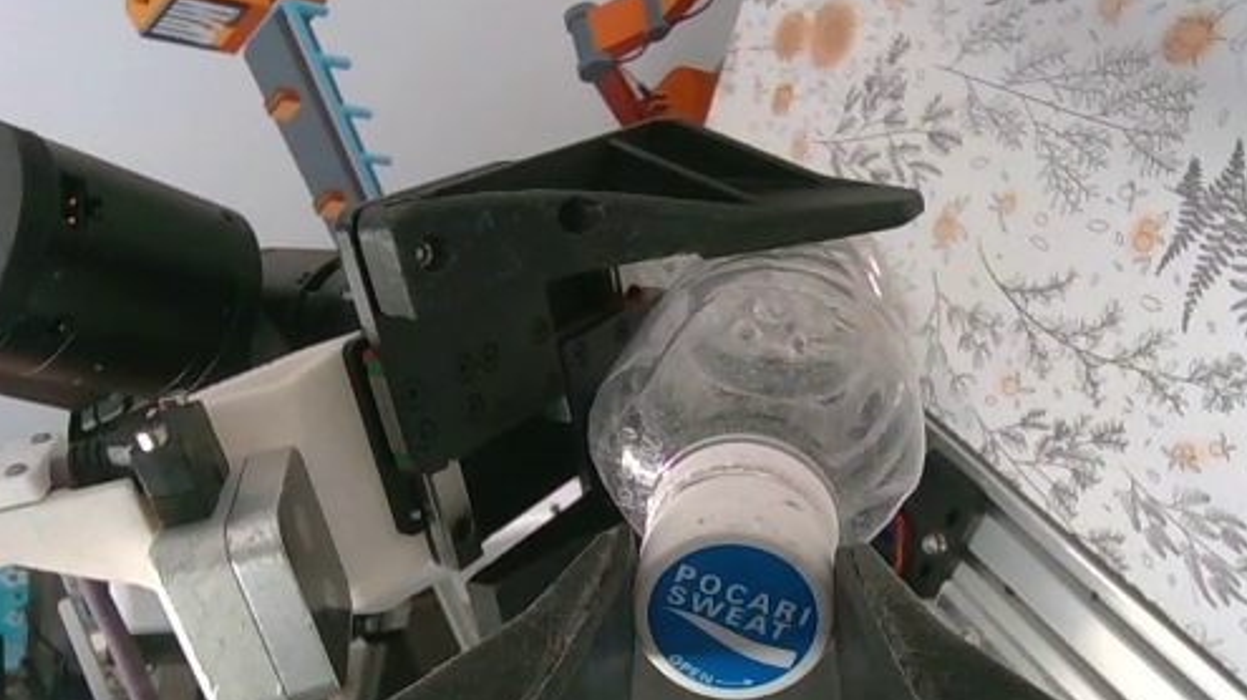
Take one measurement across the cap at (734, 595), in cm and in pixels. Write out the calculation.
True span ~ 4.0 cm
Opposite edges: (727, 698), (745, 442)
Apparent span = sqrt((745 - 727)**2 + (698 - 442)**2) = 257 px
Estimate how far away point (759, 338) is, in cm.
18.7
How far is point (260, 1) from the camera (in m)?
0.582
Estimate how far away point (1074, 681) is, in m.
0.460
